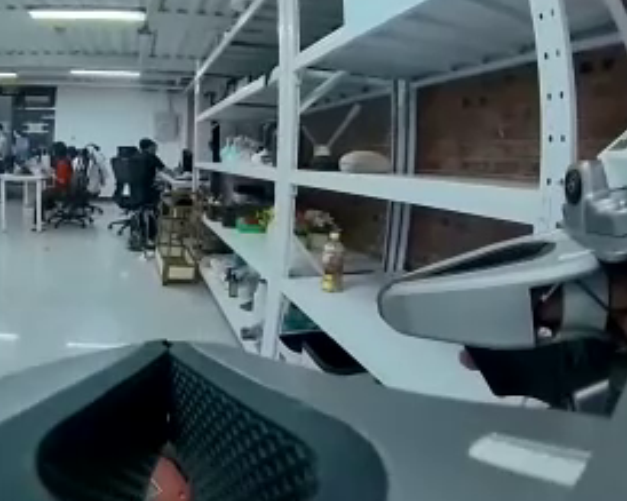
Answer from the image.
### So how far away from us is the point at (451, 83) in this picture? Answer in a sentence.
I'd estimate 1.30 m.

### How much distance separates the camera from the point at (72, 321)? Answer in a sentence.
I'd estimate 1.67 m.

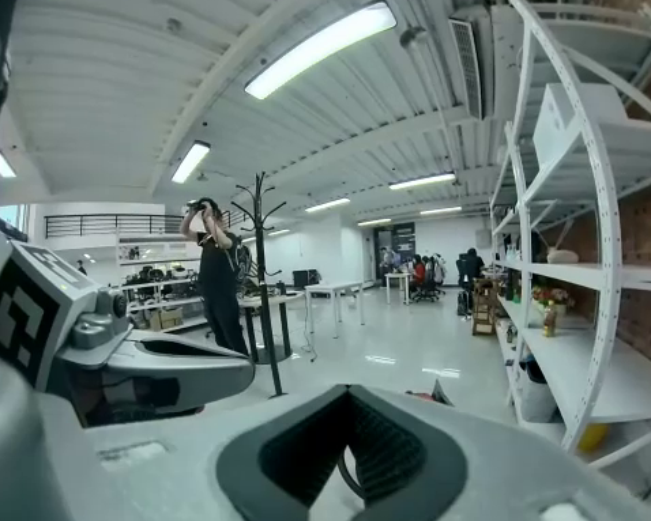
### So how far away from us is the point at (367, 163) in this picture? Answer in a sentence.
I'd estimate 3.39 m.

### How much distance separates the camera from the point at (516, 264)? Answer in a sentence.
I'd estimate 1.10 m.

